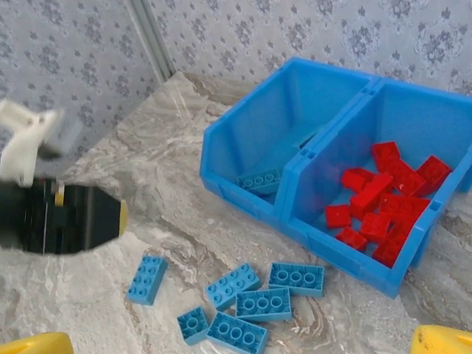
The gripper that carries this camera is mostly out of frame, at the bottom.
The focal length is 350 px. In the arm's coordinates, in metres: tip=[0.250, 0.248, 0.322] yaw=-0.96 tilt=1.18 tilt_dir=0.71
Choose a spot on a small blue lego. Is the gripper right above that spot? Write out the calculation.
Small blue lego: pixel (239, 335)
Where the gripper would land: below the picture
Gap right in the picture: about -0.070 m
Gap up in the picture: about 0.126 m
Picture right, in the arm's axes = (cos(yaw), sin(yaw)) = (cos(-0.96), sin(-0.96)) = (0.574, -0.819)
Picture up, in the arm's axes = (-sin(yaw), cos(yaw)) = (0.819, 0.574)
Move = gap right * picture right + gap up * picture up = -0.070 * (0.574, -0.819) + 0.126 * (0.819, 0.574) = (0.063, 0.130) m
Target = tip + move = (0.250, 0.248) + (0.063, 0.130) = (0.313, 0.378) m
Distance to move = sqrt(0.063^2 + 0.130^2) = 0.144 m
Lined up (within 0.02 m)? 0.144 >= 0.02, so no
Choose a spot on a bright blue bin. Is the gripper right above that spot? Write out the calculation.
Bright blue bin: pixel (451, 126)
Where the gripper would land: below the picture
Gap right in the picture: about 0.222 m
Gap up in the picture: about 0.327 m
Picture right, in the arm's axes = (cos(yaw), sin(yaw)) = (cos(-0.96), sin(-0.96)) = (0.574, -0.819)
Picture up, in the arm's axes = (-sin(yaw), cos(yaw)) = (0.819, 0.574)
Move = gap right * picture right + gap up * picture up = 0.222 * (0.574, -0.819) + 0.327 * (0.819, 0.574) = (0.395, 0.006) m
Target = tip + move = (0.250, 0.248) + (0.395, 0.006) = (0.645, 0.254) m
Distance to move = sqrt(0.395^2 + 0.006^2) = 0.395 m
Lined up (within 0.02 m)? 0.395 >= 0.02, so no
